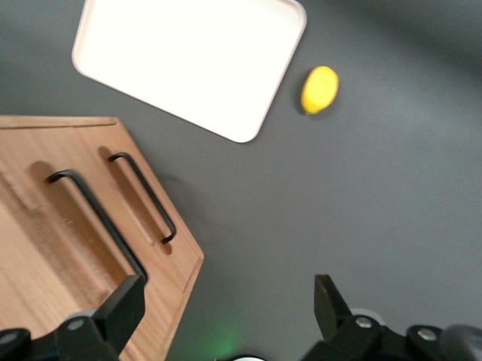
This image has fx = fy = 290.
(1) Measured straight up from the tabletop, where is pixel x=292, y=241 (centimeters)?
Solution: Approx. 0.0 centimeters.
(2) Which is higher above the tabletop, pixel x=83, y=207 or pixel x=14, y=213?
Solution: Pixel x=14, y=213.
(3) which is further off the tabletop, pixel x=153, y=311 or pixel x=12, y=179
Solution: Pixel x=12, y=179.
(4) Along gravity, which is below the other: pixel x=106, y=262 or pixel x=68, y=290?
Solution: Pixel x=106, y=262.
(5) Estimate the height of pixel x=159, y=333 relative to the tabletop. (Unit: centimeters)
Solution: Approx. 27.4 centimeters.
